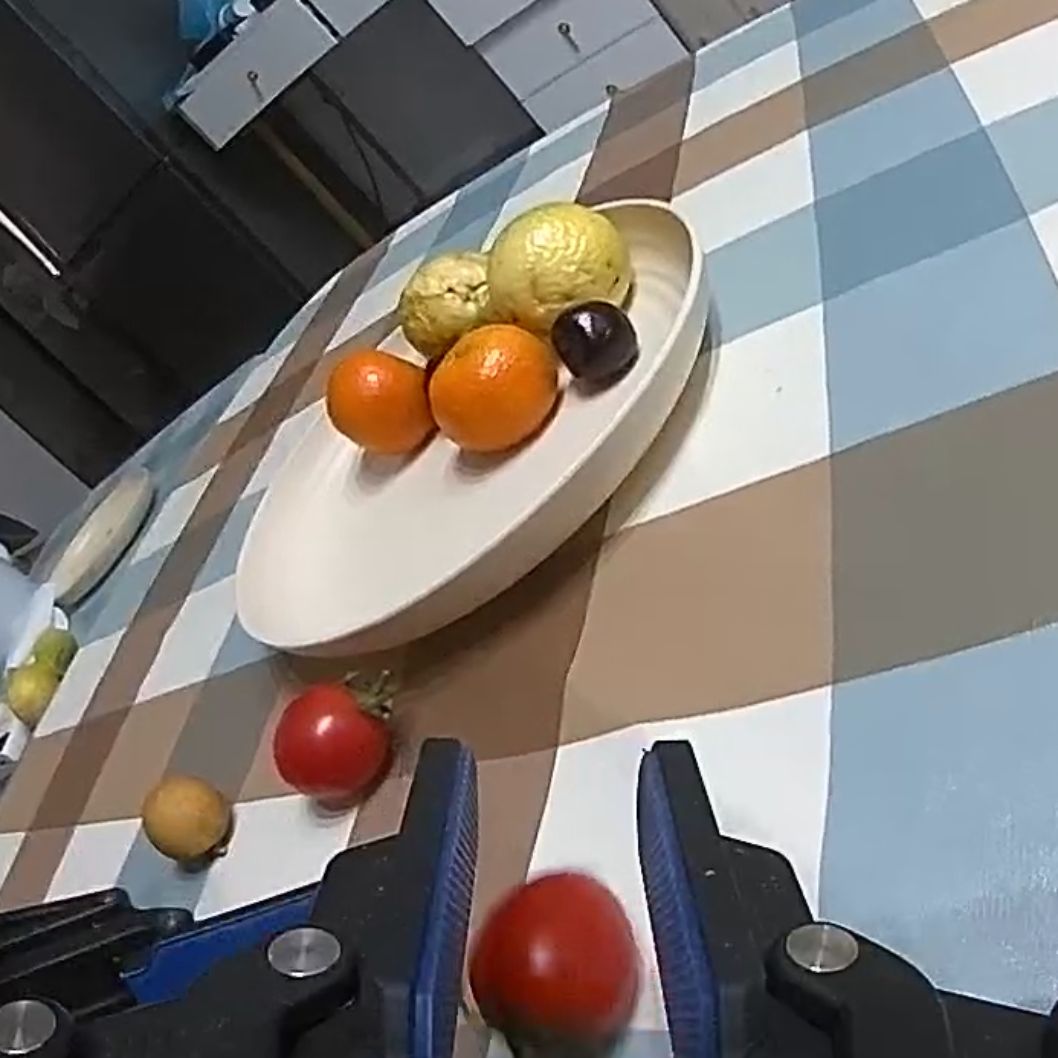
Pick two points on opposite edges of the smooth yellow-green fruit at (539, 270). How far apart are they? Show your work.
Physical span ≈ 5.0 cm
Edge pixels: (487, 292), (622, 237)
Apparent span = sqrt((622 - 487)^2 + (292 - 237)^2) = 146 px
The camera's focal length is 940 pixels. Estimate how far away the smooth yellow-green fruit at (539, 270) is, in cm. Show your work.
Distance from the camera = focal length * physical span / apparent span = 940 * 5.0 / 146 = 32.2 cm
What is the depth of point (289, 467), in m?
0.373
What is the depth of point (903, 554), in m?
0.179
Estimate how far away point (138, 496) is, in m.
1.000
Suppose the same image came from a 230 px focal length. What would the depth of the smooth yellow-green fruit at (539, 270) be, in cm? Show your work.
Distance from the camera = focal length * physical span / apparent span = 230 * 5.0 / 146 = 7.9 cm
